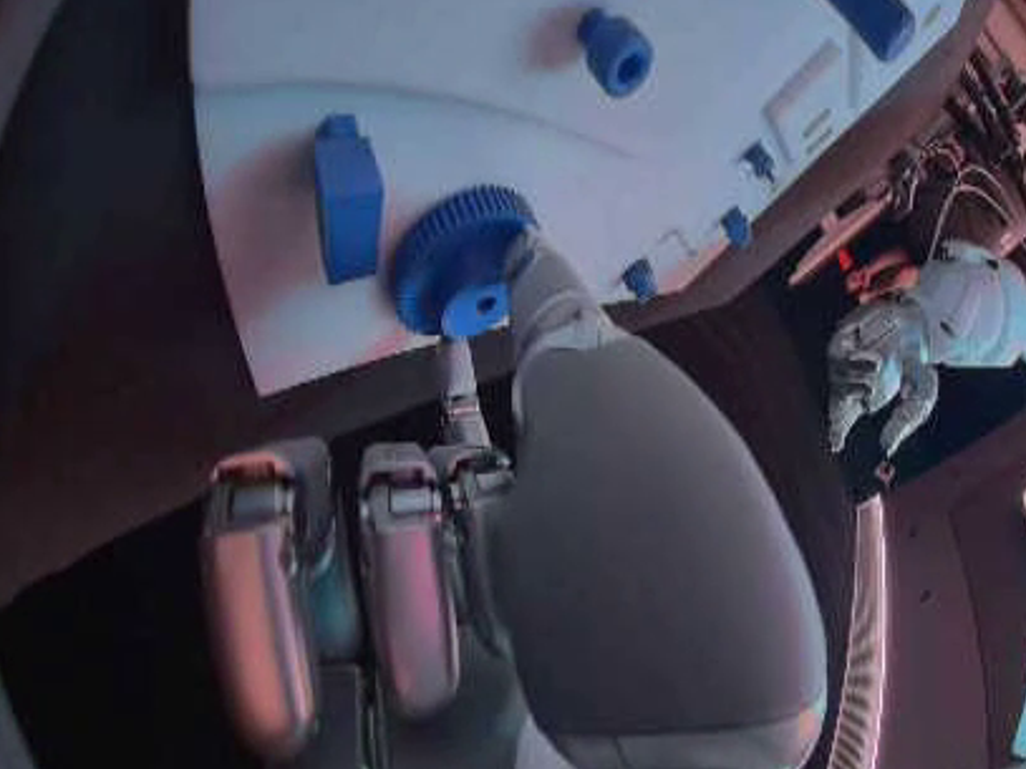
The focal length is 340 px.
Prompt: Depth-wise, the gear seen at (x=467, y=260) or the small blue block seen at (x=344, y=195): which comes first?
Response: small blue block

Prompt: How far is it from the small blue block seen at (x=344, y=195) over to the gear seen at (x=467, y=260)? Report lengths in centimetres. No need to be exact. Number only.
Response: 6

